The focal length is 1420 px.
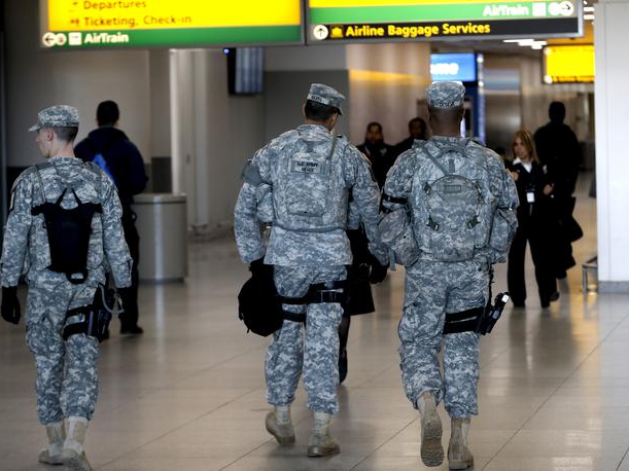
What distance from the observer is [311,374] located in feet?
21.7

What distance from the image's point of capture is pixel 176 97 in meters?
20.9

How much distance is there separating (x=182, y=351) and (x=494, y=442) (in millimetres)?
3765

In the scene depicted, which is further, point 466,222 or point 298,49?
point 298,49

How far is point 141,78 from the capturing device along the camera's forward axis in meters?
15.4

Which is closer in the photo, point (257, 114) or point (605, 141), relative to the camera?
point (605, 141)

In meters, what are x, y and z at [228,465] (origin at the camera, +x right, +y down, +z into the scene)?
(-0.39, 1.03, 6.36)

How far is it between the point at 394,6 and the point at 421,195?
5.06 metres

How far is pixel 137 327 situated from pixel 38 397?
457 cm

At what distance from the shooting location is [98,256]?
6.43 meters

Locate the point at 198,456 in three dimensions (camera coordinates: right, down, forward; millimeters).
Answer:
(-540, 1026, 6573)

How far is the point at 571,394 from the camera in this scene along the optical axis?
7921mm

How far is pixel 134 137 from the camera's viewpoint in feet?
50.7

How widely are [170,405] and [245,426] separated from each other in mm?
770

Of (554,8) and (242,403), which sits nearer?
(242,403)

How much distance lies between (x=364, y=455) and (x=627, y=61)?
7023 mm

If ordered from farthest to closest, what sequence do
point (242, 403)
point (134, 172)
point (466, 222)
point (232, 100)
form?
point (232, 100)
point (134, 172)
point (242, 403)
point (466, 222)

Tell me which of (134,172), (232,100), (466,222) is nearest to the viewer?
(466,222)

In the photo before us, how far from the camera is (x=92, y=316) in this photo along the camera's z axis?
20.8 feet

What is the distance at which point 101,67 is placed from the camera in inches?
589

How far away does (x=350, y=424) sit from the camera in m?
7.24

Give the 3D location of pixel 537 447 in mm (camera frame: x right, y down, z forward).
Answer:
(1032, 982, 6550)

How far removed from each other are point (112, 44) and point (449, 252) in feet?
20.4
